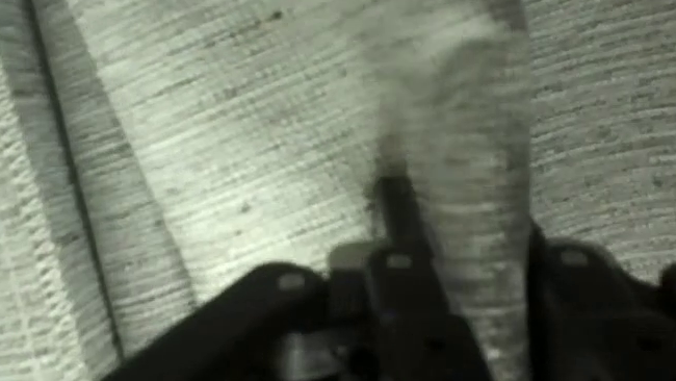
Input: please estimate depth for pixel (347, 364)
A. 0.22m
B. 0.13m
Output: B. 0.13m
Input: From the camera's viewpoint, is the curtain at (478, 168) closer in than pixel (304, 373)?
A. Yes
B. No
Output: B. No
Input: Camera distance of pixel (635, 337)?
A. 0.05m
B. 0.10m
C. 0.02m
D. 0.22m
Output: B. 0.10m
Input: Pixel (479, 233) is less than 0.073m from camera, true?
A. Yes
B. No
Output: B. No
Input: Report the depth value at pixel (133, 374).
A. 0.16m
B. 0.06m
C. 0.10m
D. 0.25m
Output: C. 0.10m
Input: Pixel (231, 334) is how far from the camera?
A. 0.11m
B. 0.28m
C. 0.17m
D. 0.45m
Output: A. 0.11m
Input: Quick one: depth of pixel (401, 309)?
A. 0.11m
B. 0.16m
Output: A. 0.11m
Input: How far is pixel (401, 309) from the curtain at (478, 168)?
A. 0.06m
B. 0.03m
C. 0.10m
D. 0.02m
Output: A. 0.06m
